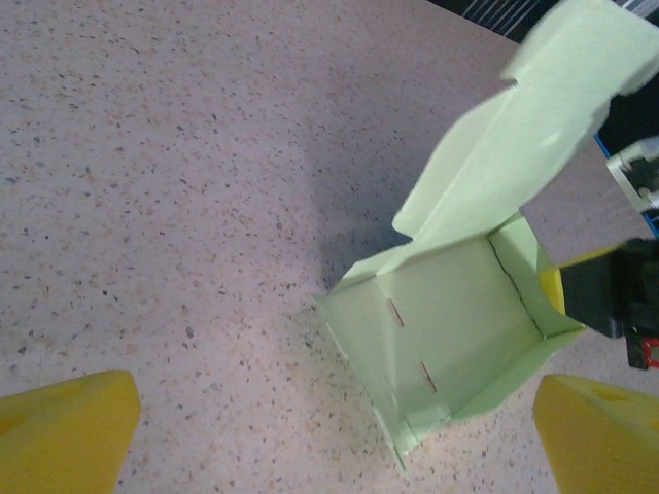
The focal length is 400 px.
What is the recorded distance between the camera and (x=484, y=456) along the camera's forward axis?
9.86 inches

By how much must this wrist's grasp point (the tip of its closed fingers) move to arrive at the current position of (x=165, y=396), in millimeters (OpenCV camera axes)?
(-73, 31, 81)

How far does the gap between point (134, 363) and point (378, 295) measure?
0.489ft

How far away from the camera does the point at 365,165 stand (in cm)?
31.7

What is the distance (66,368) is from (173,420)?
0.048 metres

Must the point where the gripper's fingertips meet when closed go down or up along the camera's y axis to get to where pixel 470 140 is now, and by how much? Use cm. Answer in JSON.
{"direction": "up", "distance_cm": 8.5}

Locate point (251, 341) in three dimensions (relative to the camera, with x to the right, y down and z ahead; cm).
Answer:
(-4.0, 4.9, 20.6)

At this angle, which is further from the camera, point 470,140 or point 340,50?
point 340,50

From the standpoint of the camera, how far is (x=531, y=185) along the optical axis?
0.294 m

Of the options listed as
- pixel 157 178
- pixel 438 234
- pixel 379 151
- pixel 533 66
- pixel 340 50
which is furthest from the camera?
pixel 340 50

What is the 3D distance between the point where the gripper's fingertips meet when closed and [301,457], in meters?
0.121

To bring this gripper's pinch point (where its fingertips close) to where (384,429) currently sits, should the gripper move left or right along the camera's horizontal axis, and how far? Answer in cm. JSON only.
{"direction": "right", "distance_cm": 2.9}

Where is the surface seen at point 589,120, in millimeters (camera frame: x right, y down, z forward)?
(163, -79, 248)

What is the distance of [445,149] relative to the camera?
0.638ft

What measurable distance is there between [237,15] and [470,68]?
1.089ft

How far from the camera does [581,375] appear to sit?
0.345 metres

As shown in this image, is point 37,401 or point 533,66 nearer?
point 37,401

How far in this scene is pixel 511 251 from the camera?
0.340 metres

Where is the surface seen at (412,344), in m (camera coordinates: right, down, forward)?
(0.054, 0.063, 0.260)

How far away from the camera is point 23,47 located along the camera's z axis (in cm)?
21.1

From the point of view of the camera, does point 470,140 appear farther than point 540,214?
No

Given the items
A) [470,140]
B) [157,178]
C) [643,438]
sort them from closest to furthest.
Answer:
[643,438] < [470,140] < [157,178]

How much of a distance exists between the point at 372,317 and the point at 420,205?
0.079 meters

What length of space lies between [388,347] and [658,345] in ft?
0.511

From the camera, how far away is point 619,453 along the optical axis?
6.7 cm

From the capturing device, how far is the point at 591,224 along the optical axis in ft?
1.648

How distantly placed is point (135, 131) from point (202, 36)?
108mm
